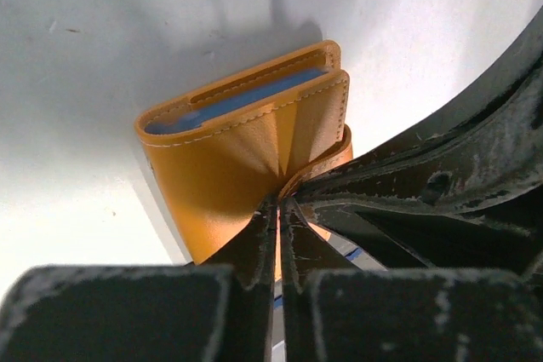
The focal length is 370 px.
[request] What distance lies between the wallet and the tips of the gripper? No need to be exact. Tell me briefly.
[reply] 4 cm, roughly.
